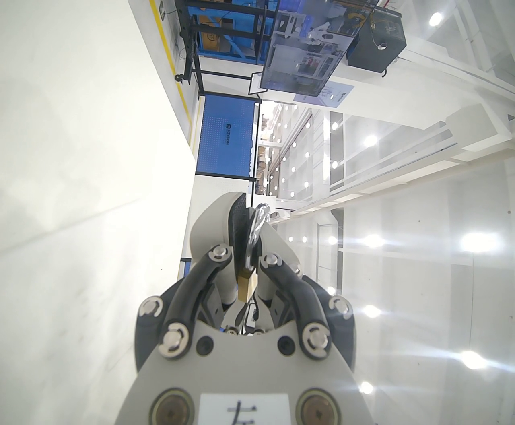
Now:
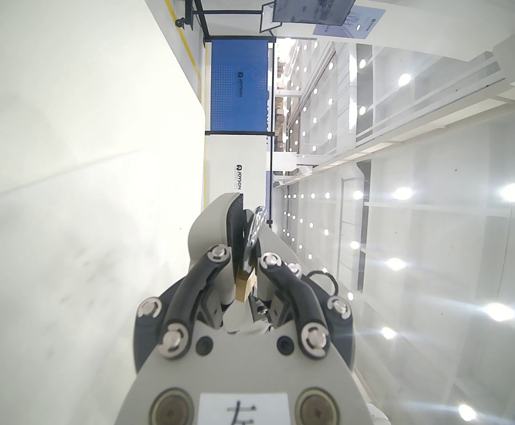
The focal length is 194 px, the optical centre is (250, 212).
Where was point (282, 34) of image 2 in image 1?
[267, 98]
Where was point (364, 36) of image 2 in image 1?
[336, 105]
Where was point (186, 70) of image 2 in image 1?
[180, 117]
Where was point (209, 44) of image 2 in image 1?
[203, 97]
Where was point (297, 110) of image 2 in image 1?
[278, 160]
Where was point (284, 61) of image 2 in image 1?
[267, 118]
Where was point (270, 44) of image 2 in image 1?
[256, 104]
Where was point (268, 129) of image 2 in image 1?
[250, 174]
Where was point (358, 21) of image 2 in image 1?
[331, 93]
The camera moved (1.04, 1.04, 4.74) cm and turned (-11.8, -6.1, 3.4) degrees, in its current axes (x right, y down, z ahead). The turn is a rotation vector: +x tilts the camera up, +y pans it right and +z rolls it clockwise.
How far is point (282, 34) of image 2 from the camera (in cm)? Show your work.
Match in image 1: (267, 98)
Lens distortion: too large to triangulate
Depth ≈ 272.2 cm
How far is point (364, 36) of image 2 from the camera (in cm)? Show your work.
Match in image 1: (336, 105)
Lens distortion: too large to triangulate
Depth ≈ 271.4 cm
